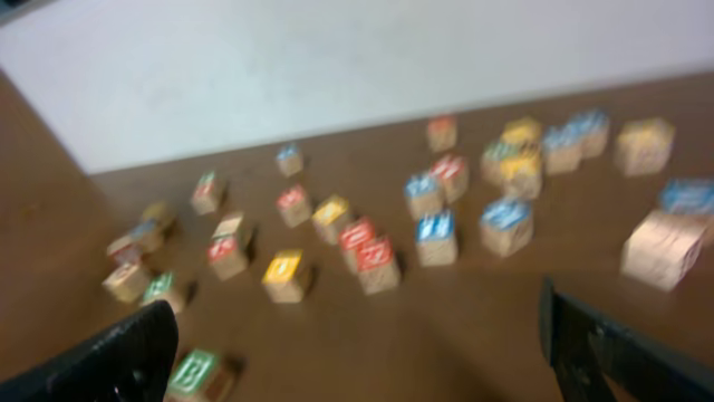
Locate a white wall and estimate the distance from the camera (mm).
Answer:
(335,67), 601 mm

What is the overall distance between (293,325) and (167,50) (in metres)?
0.597

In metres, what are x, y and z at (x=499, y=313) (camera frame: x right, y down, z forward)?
(0.109, 0.085, 0.270)

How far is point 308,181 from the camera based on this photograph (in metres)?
0.535

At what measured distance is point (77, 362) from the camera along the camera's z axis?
6.2cm

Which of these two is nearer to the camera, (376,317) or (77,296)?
(376,317)

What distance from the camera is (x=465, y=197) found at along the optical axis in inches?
15.59

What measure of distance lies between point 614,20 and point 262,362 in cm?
57.5

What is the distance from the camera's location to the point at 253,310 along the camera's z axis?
13.70 inches

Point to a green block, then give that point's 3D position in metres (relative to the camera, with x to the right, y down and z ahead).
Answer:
[195, 372], at (-0.118, 0.130, 0.269)

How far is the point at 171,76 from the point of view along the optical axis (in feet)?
2.292

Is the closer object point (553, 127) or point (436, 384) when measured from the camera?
point (436, 384)

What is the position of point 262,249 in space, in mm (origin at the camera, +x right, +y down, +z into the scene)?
(-107, 59, 428)

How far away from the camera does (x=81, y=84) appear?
775 millimetres

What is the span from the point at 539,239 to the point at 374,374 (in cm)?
18.3

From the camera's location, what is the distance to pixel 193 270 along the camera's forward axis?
432mm

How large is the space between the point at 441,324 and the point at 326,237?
166 mm

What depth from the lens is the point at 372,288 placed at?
320mm

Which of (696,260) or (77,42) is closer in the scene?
(696,260)
